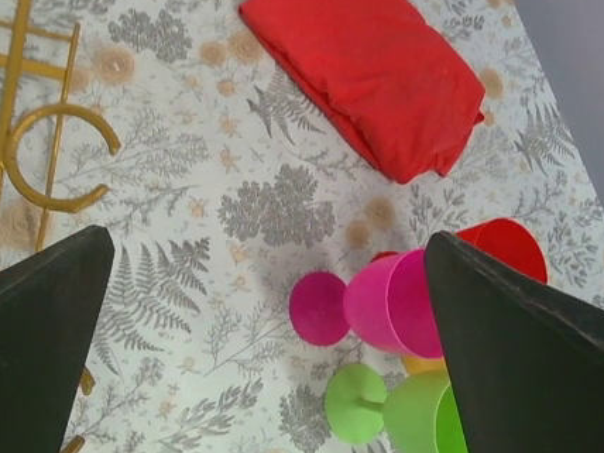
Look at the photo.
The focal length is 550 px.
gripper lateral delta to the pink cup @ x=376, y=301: right 0.081 metres
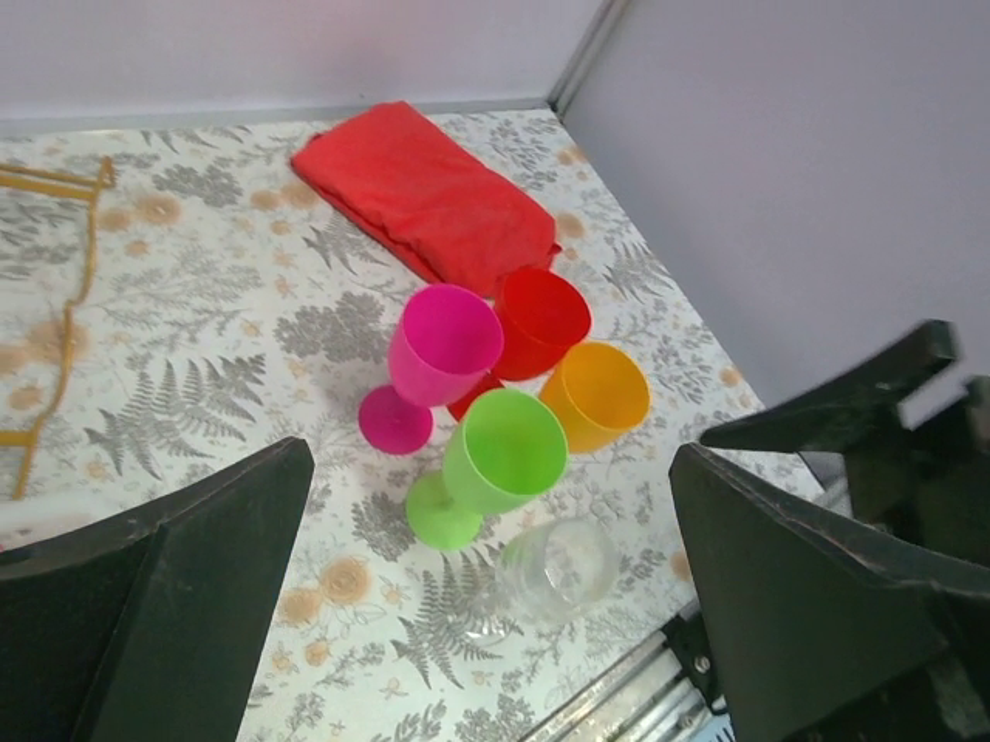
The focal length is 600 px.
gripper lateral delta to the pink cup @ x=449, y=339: left 0.037 metres
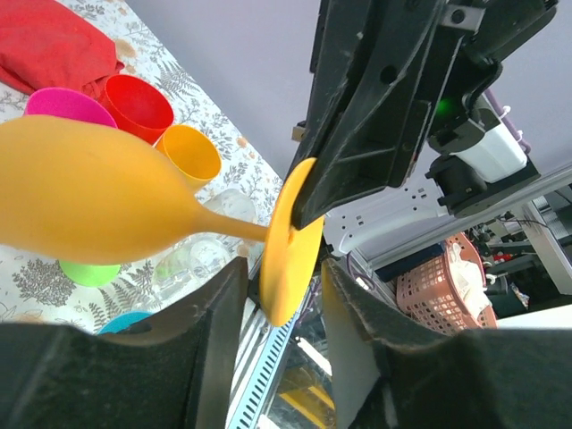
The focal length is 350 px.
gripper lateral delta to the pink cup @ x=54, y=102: left 0.232 metres
